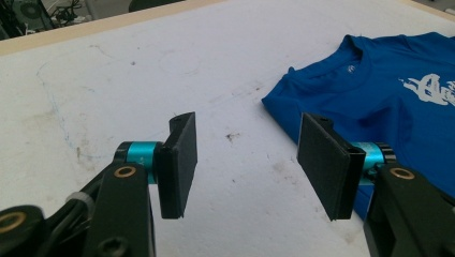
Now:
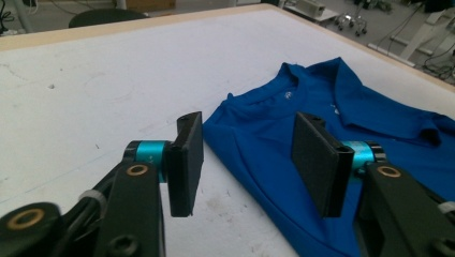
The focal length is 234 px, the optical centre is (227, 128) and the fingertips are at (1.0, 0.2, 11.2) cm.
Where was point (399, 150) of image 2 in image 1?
out of view
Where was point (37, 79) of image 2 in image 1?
[121, 57]
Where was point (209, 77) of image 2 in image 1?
[269, 52]
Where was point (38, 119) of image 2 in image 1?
[126, 91]
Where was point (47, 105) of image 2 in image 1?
[132, 79]
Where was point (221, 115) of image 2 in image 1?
[283, 88]
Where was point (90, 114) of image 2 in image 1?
[166, 86]
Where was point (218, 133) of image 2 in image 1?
[281, 104]
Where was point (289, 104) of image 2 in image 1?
[352, 78]
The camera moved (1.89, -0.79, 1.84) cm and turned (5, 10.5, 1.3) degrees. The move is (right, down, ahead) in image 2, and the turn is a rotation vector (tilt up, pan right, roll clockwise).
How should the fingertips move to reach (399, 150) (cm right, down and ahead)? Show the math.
Same point in image 1: out of view, so can't triangulate
Estimated depth ≈ 26.2 cm
Right of the camera ≈ 19.5 cm
Down from the camera ≈ 2.5 cm
Offset = (right, down, depth) - fingertips = (19.5, 2.5, 26.2) - (1.0, 0.2, 11.2) = (18.5, 2.3, 15.0) cm
Between the fingers? no
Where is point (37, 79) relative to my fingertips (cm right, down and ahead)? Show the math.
Same point in image 1: (121, 57)
Lens distortion: small
With the camera's turn undone = (121, 57) rotated by (-5, -10.5, -1.3) degrees = (66, 76)
Parallax in x = 66 - 37 = 29 px
Pixels from centre = 66 - 227 = -161 px
Depth = (focal length * move right - pixels from centre * move ahead) / parallax = (234 * 1.89 - (-161) * 1.84) / 29 = (442.26 - (-296.24)) / 29 = 738.5 / 29 = 25.5 cm
Right of the camera ≈ -21.1 cm
Down from the camera ≈ -5.4 cm
Offset = (right, down, depth) - fingertips = (-21.1, -5.4, 25.5) - (1.0, 0.2, 11.2) = (-22.1, -5.6, 14.3) cm
Between the fingers? no
